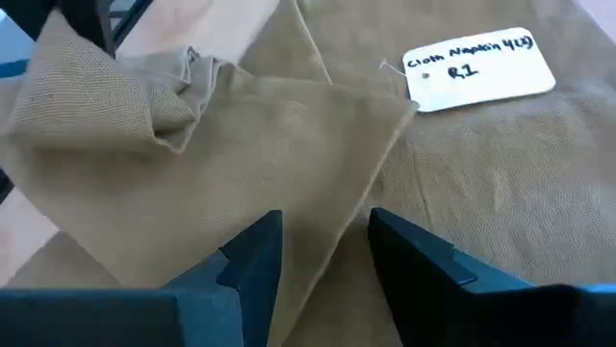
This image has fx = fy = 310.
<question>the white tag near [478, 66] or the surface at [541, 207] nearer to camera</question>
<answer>The surface at [541, 207].</answer>
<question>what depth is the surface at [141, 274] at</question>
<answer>12 cm.</answer>
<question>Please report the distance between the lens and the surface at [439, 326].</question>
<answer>6 cm.</answer>
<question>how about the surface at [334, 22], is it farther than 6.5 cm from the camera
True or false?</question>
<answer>True.</answer>
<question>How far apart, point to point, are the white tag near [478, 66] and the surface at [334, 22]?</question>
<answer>7 cm.</answer>
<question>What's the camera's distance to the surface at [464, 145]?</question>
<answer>11 cm.</answer>
